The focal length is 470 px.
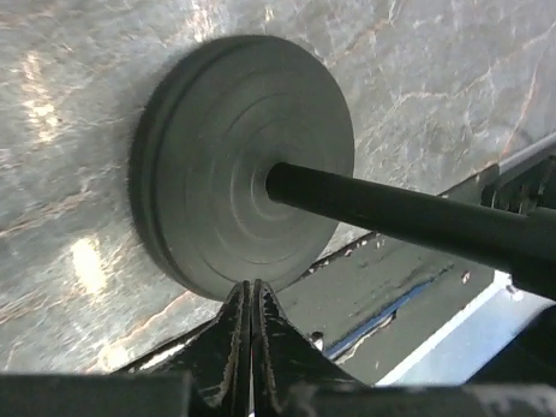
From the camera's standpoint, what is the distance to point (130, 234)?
17.4 cm

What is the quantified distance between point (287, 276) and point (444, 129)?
164 millimetres

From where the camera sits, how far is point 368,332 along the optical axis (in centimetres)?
30.1

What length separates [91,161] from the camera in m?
0.158

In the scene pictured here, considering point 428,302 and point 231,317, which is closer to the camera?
point 231,317

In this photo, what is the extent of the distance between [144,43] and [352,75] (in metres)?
0.114

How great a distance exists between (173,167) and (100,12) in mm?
54

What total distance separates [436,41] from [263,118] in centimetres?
15.2

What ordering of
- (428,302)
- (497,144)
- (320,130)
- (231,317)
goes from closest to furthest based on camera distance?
1. (231,317)
2. (320,130)
3. (428,302)
4. (497,144)

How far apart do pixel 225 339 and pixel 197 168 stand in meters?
0.087

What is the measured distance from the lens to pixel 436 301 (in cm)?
35.6

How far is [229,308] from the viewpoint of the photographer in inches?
4.48

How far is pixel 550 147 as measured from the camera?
1.452ft

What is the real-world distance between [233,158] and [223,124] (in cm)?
1.3

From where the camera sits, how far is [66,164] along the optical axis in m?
0.152

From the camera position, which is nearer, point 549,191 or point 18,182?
point 18,182

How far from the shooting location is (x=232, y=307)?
115 mm

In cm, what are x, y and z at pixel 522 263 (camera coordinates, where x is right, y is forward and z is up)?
(6.1, 11.8, -1.4)

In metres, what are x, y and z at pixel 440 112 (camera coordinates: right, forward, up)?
(0.102, 0.304, 0.060)

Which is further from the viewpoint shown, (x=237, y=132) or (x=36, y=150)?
(x=237, y=132)

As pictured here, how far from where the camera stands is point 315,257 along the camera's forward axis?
228 mm

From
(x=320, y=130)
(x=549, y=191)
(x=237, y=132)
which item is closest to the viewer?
(x=237, y=132)

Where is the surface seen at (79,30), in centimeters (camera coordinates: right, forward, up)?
(-6.2, 14.7, 5.6)
